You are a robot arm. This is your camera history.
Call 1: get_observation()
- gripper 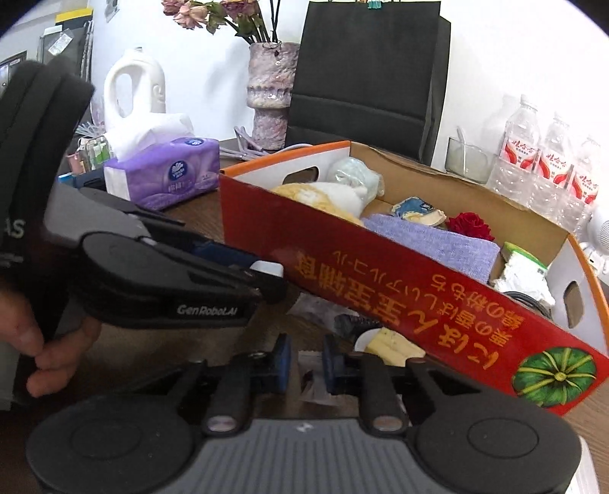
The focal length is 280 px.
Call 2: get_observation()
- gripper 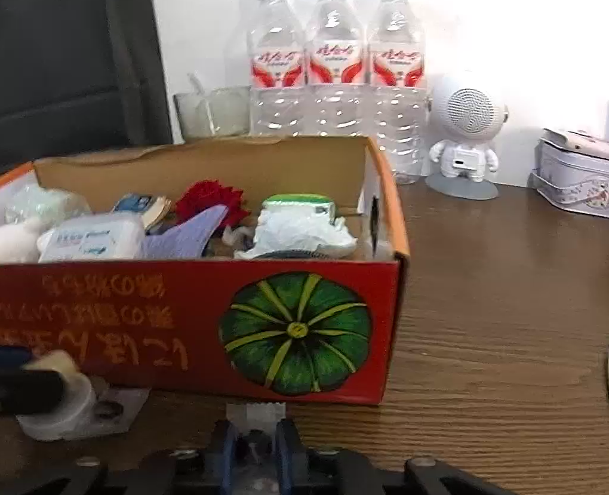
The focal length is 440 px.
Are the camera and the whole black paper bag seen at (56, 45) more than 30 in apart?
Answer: no
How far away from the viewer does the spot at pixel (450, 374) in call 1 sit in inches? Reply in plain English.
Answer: From where the picture was taken, the spot at pixel (450, 374) in call 1 is about 3.0 in away.
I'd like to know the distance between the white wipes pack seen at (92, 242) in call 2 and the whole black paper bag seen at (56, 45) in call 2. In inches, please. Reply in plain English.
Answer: A straight line from the white wipes pack seen at (92, 242) in call 2 to the whole black paper bag seen at (56, 45) in call 2 would be 12.1 in long.
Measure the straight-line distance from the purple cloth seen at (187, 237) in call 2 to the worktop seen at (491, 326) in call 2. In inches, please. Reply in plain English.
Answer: Going straight from the purple cloth seen at (187, 237) in call 2 to the worktop seen at (491, 326) in call 2 covers 7.6 in.
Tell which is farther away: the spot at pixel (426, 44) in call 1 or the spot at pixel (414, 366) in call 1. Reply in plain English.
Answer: Measured from the camera, the farther of the spot at pixel (426, 44) in call 1 and the spot at pixel (414, 366) in call 1 is the spot at pixel (426, 44) in call 1.
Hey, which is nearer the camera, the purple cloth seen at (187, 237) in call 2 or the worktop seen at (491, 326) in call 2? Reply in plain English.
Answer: Comparing the purple cloth seen at (187, 237) in call 2 and the worktop seen at (491, 326) in call 2, the smaller distance from the camera belongs to the worktop.
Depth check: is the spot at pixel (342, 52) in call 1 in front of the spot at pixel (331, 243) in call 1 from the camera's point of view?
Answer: no
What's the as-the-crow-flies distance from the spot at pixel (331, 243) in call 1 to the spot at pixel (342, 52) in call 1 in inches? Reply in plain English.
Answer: Going straight from the spot at pixel (331, 243) in call 1 to the spot at pixel (342, 52) in call 1 covers 15.3 in.
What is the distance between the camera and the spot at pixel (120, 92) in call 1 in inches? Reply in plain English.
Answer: The camera sees the spot at pixel (120, 92) in call 1 at a depth of 44.1 in.
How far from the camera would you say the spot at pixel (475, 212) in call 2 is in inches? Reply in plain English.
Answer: Judging by eye, the spot at pixel (475, 212) in call 2 is 16.0 in from the camera.
